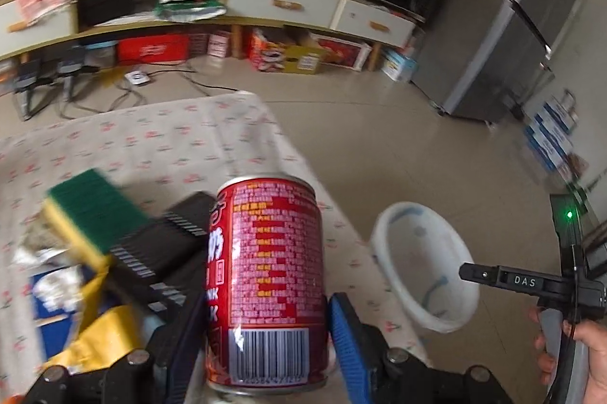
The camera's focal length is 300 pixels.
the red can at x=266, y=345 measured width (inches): 2
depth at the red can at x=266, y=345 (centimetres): 9
